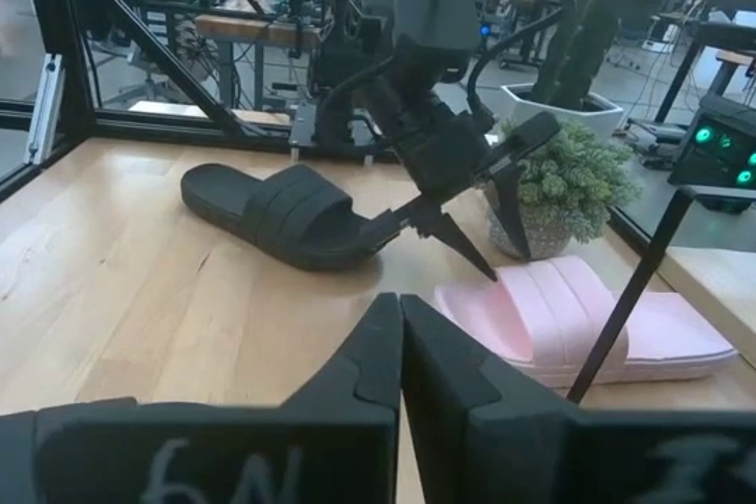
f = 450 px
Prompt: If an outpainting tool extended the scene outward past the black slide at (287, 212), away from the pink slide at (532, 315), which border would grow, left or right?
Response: left

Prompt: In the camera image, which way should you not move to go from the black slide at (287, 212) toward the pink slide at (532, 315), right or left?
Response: left

